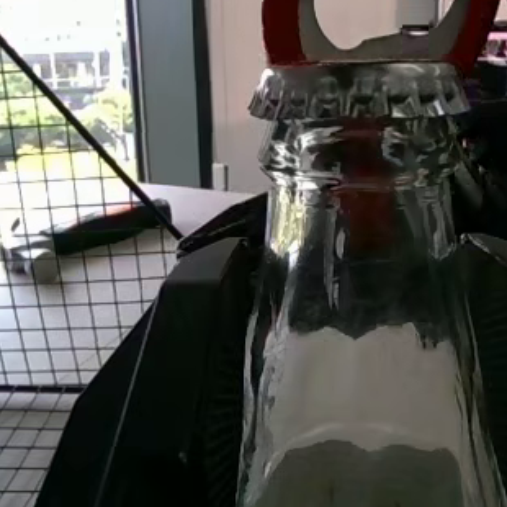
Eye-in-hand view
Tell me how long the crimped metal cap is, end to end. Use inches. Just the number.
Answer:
1.1
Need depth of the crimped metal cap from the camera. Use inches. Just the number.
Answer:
3.2
